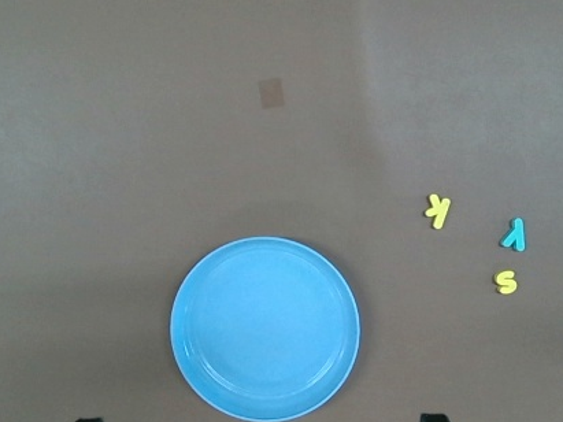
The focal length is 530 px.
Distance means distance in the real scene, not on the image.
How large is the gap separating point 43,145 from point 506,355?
21.48 inches

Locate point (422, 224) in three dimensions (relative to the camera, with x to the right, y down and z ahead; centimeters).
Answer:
(15.0, 1.4, 55.8)

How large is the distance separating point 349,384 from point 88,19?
1.560 feet

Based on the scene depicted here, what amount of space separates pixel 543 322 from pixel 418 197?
19.2 centimetres

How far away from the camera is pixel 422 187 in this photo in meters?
0.556

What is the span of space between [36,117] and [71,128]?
0.130 ft

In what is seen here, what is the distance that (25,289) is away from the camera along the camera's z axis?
1.914ft

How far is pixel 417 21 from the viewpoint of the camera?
1.786 feet

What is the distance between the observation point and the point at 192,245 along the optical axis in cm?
57.2

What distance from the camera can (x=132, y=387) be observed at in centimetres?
58.5

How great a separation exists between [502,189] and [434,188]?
0.233ft

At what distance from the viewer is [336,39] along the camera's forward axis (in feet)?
1.803

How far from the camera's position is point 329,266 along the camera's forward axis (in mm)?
544

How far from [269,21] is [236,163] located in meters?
0.150

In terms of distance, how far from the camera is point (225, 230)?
0.569 m

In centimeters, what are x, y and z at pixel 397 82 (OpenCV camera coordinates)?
(12.1, -13.3, 55.0)

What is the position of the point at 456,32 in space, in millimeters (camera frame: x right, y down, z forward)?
(181, -184, 543)

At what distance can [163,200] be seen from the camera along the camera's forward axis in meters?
0.570

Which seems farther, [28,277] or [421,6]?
[28,277]
